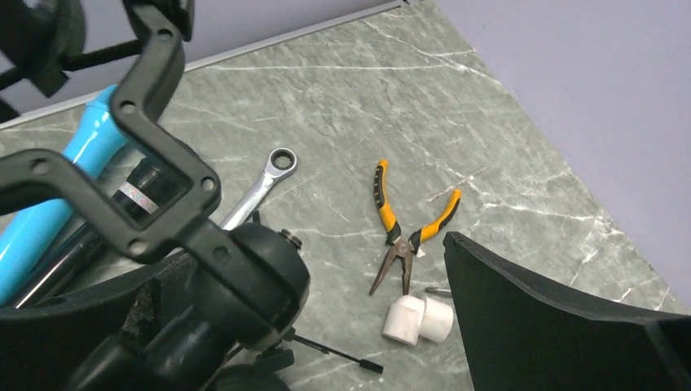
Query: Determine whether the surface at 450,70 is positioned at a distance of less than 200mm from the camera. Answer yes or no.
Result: No
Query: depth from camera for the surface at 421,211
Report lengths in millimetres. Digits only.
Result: 417
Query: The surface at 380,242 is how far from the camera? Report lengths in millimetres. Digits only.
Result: 391
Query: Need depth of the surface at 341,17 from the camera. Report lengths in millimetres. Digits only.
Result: 528
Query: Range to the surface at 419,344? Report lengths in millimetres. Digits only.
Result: 359
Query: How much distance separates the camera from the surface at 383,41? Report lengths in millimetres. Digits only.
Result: 508
